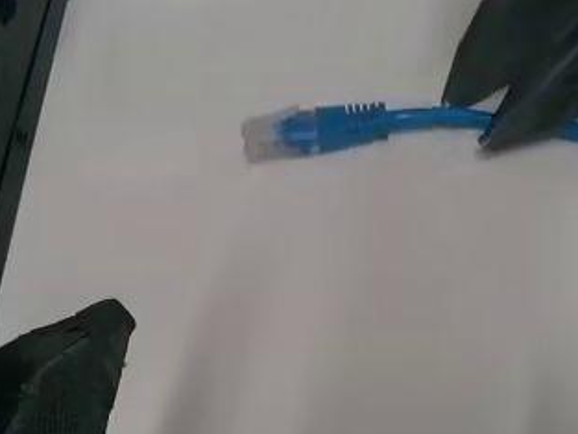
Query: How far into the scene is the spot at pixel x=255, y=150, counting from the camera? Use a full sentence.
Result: The spot at pixel x=255, y=150 is at a depth of 8.5 inches.
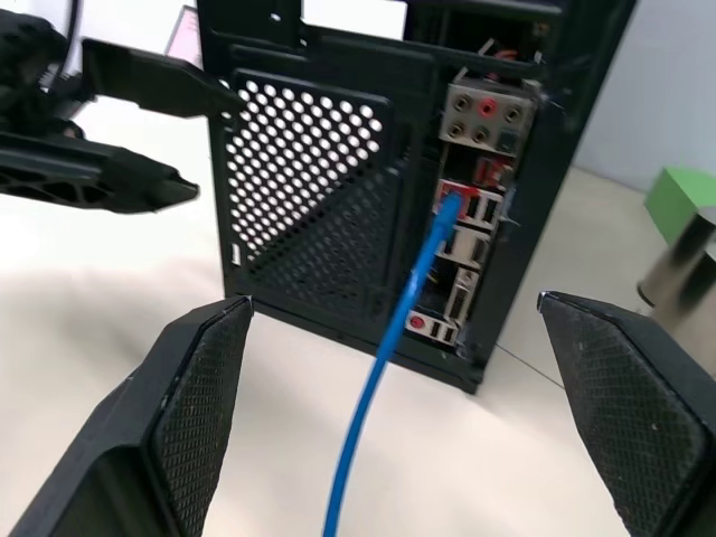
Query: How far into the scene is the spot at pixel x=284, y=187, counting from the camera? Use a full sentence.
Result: The spot at pixel x=284, y=187 is at a depth of 10.0 inches.
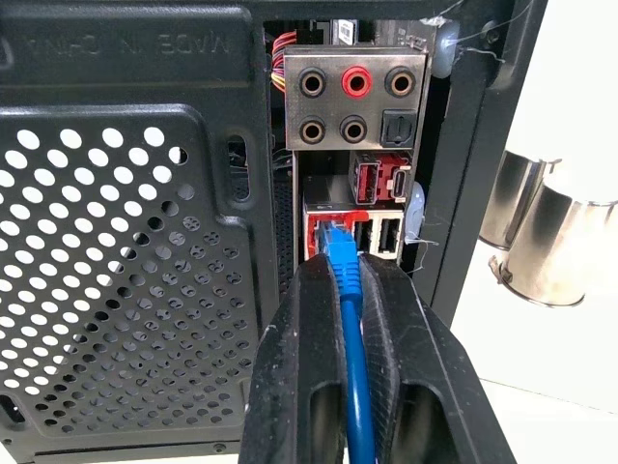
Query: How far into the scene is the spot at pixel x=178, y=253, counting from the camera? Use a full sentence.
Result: The spot at pixel x=178, y=253 is at a depth of 4.8 inches.
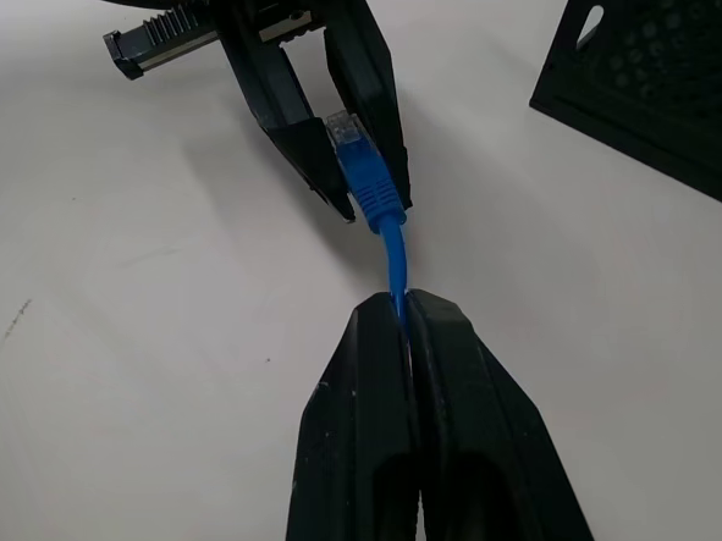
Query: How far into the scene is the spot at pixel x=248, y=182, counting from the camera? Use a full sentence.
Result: The spot at pixel x=248, y=182 is at a depth of 7.8 inches.
